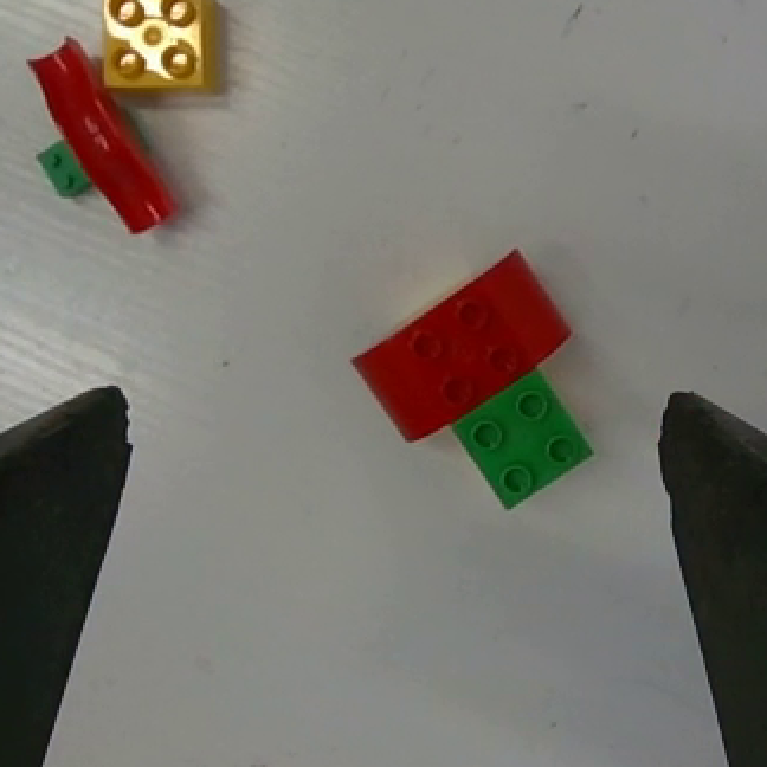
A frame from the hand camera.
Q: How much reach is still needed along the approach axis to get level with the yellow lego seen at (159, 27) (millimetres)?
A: Something like 167 millimetres.
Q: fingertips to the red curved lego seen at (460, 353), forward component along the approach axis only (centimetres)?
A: 8.1 centimetres along the approach axis.
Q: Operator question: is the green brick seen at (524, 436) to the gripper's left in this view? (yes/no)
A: no
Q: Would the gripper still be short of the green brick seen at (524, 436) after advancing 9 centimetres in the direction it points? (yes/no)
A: no
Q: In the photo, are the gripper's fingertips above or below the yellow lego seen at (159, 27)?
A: The gripper's fingertips appear below the yellow lego seen at (159, 27) in the photo.
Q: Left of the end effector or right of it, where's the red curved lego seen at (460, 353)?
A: That's right.
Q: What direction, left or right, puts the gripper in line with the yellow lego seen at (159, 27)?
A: Left!
